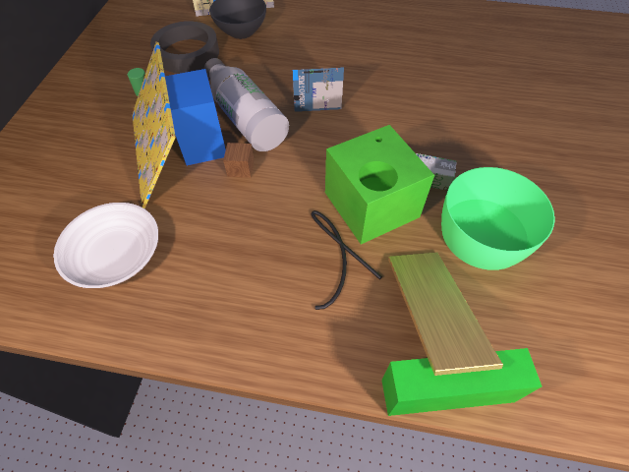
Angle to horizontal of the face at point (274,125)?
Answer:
approx. 90°
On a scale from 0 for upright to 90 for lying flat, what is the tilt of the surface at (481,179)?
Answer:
approx. 6°
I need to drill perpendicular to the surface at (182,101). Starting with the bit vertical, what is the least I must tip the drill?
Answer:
approx. 0°
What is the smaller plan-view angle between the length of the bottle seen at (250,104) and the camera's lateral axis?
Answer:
approx. 56°
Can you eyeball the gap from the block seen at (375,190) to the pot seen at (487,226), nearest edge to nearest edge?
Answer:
approx. 1.9 centimeters
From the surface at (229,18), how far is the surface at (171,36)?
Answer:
approx. 10.3 centimeters
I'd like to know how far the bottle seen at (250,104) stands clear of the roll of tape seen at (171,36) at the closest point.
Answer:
approx. 4.5 centimeters
